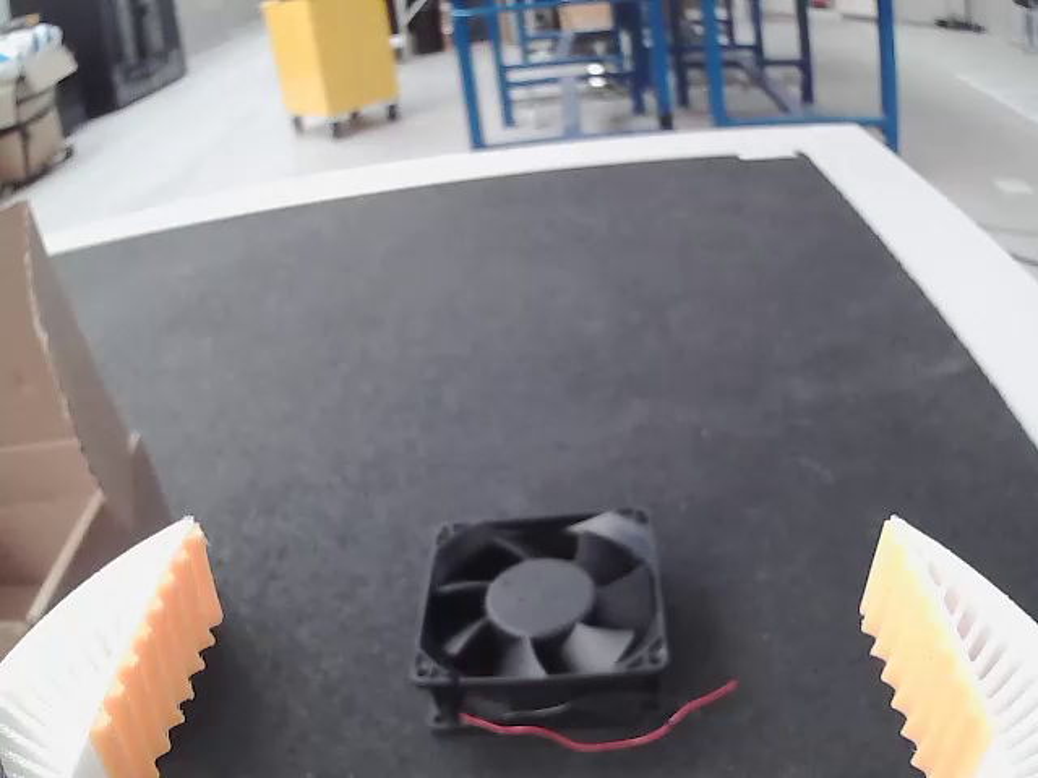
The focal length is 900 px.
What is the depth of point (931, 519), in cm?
37.6
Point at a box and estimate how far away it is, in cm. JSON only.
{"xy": [62, 498], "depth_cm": 38.3}
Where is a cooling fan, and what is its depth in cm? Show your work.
Position in the image: (542, 615)
Edges: (422, 622), (662, 615)
Apparent size = sqrt((662 - 422)^2 + (622 - 615)^2) = 240 px
Actual size: about 8.9 cm
Distance from the camera = focal length * actual size / apparent size = 900 * 8.9 / 240 = 33.4 cm
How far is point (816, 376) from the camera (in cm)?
49.8
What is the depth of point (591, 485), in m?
0.441
